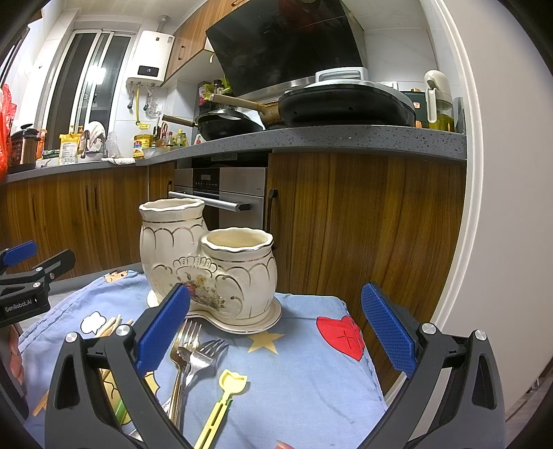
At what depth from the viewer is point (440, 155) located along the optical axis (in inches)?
9.45

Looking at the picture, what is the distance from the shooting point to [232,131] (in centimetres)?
101.1

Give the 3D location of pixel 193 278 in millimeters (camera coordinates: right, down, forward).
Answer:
(-90, 58, 218)

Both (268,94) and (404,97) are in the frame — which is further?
(268,94)

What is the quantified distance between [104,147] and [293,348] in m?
1.866

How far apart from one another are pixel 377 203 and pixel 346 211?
0.219 ft

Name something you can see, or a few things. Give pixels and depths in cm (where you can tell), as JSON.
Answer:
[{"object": "cream ceramic holder", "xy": [207, 269], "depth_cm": 21.2}, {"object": "blue cartoon cloth", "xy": [311, 363], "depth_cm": 19.6}, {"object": "grey counter", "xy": [346, 138], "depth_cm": 34.5}, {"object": "yellow plastic pick", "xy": [225, 397], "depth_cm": 14.1}, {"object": "white wall", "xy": [501, 207]}]

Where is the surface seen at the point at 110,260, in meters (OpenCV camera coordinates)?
(-1.080, 0.223, 1.090)

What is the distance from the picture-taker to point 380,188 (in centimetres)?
34.4

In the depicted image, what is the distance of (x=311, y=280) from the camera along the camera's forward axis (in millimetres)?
477

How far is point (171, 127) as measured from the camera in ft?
4.809

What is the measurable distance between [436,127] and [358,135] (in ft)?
0.486

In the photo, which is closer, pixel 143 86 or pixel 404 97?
pixel 404 97

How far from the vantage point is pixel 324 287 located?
0.455 meters

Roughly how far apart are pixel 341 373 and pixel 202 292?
6.98 inches

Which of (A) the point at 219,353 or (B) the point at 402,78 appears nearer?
(A) the point at 219,353

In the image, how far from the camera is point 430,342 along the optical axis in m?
0.054

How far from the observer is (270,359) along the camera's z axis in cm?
20.2
